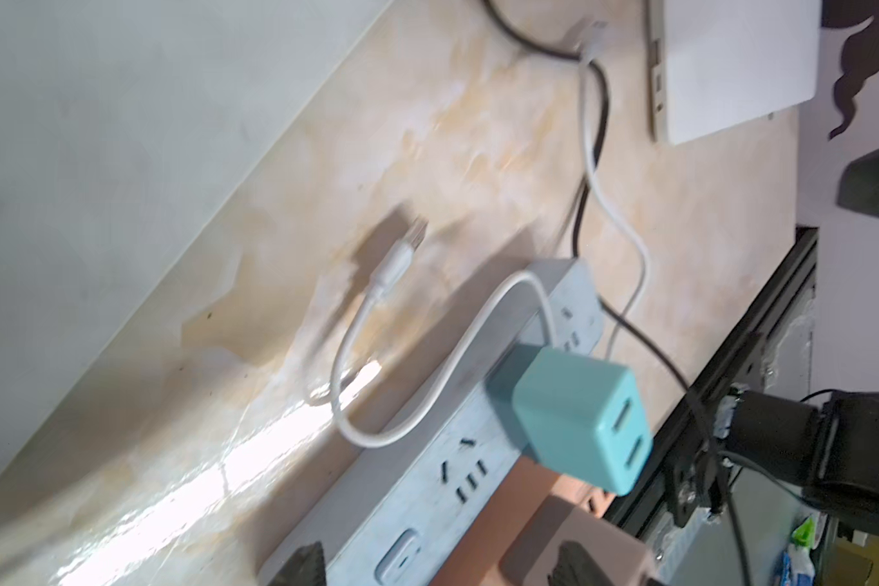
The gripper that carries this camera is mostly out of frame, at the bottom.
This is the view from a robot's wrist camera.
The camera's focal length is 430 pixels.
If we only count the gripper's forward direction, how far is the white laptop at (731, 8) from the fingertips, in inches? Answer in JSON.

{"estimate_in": 11.2}

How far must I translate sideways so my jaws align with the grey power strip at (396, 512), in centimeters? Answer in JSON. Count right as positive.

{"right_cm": -1.1}

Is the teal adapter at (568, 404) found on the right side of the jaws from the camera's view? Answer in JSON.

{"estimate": true}

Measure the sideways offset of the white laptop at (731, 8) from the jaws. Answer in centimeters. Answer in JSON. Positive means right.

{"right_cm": 20.0}

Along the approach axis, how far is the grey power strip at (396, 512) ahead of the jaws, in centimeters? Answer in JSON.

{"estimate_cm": 4.0}

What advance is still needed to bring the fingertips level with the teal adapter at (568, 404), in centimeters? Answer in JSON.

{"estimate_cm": 5.2}

